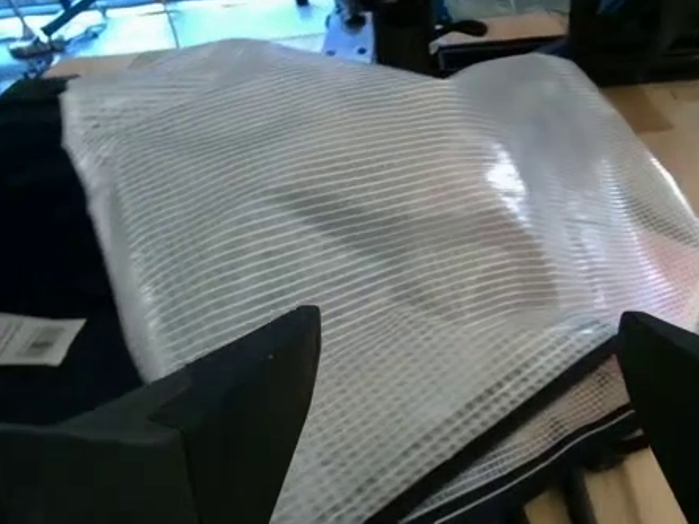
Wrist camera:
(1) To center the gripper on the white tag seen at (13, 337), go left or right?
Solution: left
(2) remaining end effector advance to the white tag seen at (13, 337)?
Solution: about 15.8 centimetres
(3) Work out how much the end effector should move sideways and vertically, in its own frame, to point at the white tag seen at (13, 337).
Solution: 24.9 centimetres left, 9.4 centimetres down
